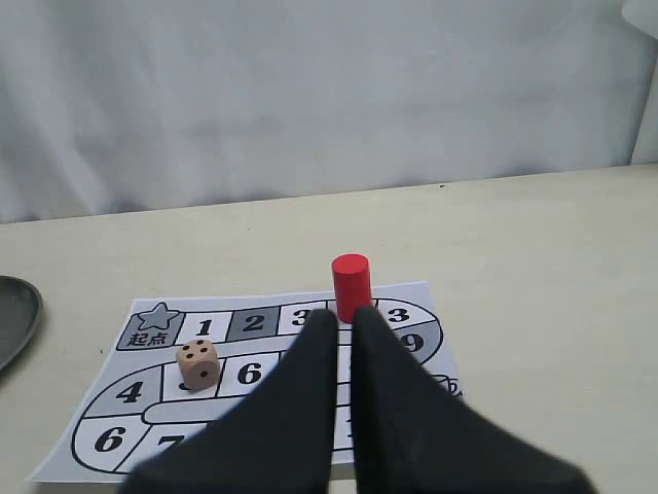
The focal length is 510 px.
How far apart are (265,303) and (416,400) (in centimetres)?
43.6

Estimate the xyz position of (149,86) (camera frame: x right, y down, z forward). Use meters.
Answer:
(-0.232, -0.181, 0.664)

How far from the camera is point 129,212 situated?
740mm

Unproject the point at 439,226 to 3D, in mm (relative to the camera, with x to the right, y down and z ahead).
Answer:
(134, 1, 609)

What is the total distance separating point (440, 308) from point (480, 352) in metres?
0.06

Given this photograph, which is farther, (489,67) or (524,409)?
(489,67)

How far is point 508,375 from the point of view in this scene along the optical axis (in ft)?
1.28

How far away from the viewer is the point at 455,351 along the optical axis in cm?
41.7

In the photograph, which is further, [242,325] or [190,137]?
[190,137]

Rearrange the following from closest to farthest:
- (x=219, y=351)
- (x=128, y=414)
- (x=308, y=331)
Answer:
(x=308, y=331)
(x=128, y=414)
(x=219, y=351)

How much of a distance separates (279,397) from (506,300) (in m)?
0.43

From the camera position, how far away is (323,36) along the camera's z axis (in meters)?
0.64

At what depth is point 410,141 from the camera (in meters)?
0.70

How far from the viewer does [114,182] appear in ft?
2.40

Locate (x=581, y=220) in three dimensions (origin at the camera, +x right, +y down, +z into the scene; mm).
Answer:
(293, -6, 591)

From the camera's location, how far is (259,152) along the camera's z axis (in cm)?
70.7

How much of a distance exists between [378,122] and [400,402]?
63.8 centimetres

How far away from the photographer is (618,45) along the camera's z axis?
64.3 centimetres

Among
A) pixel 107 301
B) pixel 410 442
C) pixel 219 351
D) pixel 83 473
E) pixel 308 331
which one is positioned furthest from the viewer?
pixel 107 301

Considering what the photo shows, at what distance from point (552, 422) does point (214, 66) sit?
0.54 metres

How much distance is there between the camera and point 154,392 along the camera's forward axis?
1.343 feet

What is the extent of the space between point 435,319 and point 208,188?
412mm
